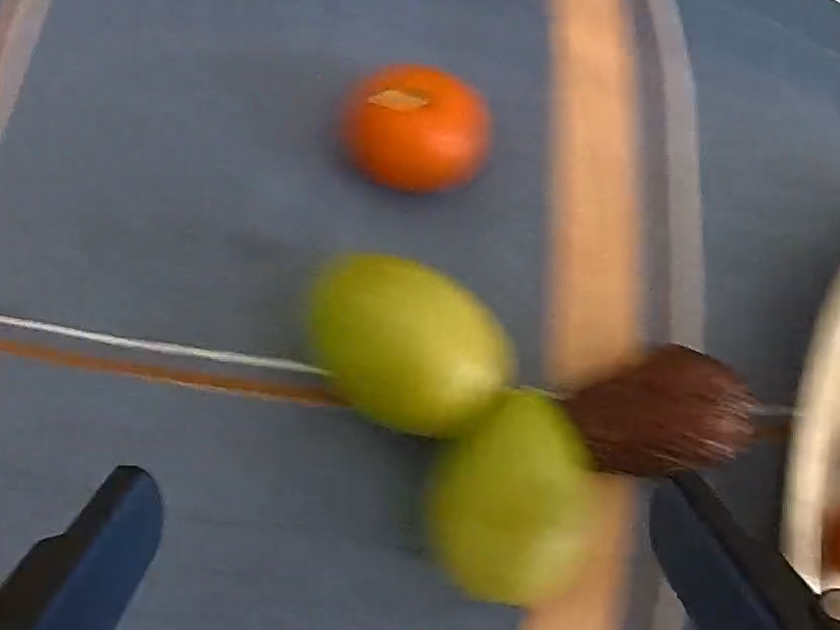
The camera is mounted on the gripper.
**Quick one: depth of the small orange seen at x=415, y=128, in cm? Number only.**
16.8

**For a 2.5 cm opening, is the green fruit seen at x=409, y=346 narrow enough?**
no

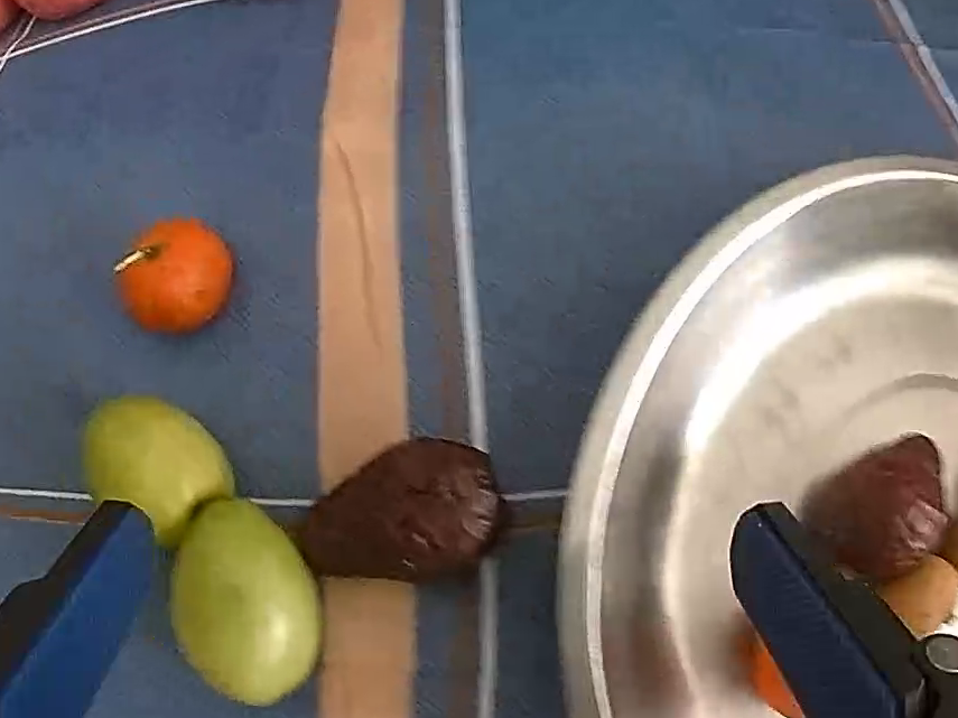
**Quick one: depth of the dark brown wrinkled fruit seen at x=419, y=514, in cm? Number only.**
16.0

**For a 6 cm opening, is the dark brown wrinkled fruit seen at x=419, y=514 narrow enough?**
yes

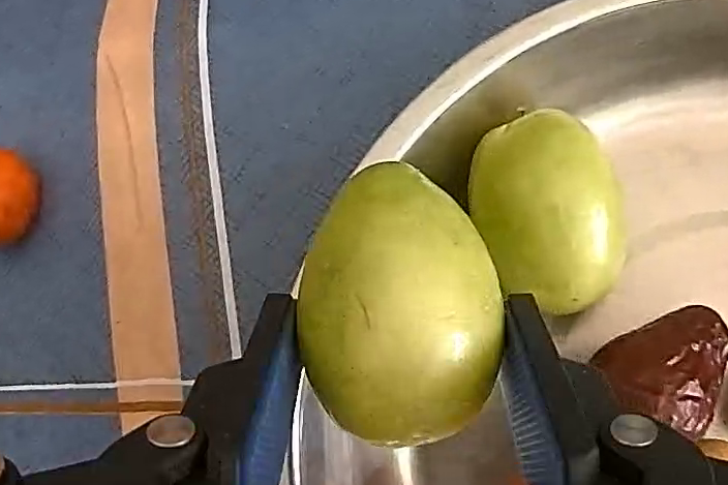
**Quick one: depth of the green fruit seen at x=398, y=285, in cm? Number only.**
10.3

